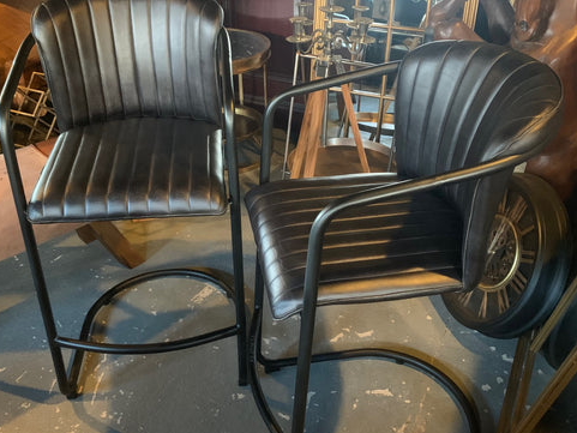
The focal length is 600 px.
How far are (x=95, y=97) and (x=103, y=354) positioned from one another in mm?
705

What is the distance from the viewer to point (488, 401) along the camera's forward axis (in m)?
1.54

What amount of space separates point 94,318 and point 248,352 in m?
0.53

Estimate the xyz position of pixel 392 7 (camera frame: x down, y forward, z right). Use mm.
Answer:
(-744, 2112, 372)

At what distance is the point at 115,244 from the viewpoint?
1964 mm

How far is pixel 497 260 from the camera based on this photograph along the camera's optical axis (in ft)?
5.40

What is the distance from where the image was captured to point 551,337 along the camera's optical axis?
1.59 m

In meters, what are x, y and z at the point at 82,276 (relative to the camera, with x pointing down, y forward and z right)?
(0.20, 1.96, -0.67)

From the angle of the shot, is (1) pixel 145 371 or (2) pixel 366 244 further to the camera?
(1) pixel 145 371

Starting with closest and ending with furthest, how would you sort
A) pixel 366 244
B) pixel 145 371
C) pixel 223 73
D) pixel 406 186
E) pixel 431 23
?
pixel 406 186 → pixel 366 244 → pixel 223 73 → pixel 145 371 → pixel 431 23

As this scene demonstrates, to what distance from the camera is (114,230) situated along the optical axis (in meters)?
1.97

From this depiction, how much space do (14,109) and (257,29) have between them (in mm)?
1097

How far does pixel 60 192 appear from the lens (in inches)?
48.9

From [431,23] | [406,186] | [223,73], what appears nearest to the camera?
[406,186]

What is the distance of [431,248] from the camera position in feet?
3.61

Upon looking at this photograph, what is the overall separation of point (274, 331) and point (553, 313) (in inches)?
29.8

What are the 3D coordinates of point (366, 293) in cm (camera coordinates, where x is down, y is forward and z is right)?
(13, 102, 13)

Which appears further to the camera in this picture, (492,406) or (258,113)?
(258,113)

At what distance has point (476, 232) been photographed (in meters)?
1.02

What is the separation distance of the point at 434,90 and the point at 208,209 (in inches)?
20.5

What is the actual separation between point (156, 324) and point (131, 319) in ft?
0.27

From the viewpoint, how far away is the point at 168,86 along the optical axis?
1.47 metres

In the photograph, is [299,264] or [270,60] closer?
[299,264]
